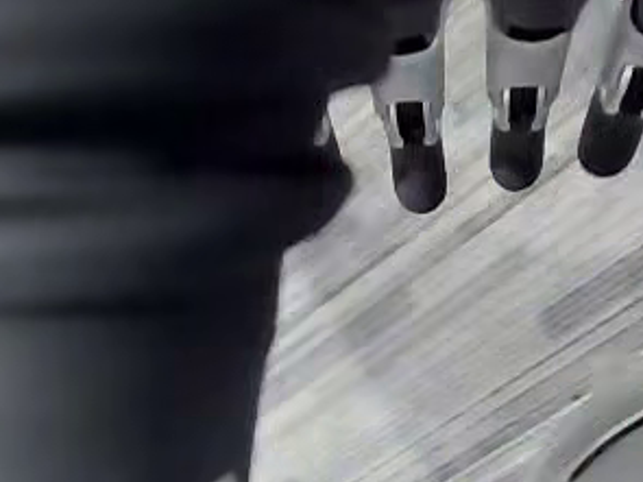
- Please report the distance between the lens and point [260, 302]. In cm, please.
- roughly 6.4 centimetres
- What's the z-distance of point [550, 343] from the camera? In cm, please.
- roughly 61.6 centimetres
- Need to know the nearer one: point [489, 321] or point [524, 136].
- point [524, 136]
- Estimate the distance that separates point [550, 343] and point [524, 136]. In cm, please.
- roughly 46.8 centimetres
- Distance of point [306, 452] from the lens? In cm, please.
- roughly 73.4 centimetres
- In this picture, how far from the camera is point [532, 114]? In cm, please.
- roughly 18.9 centimetres
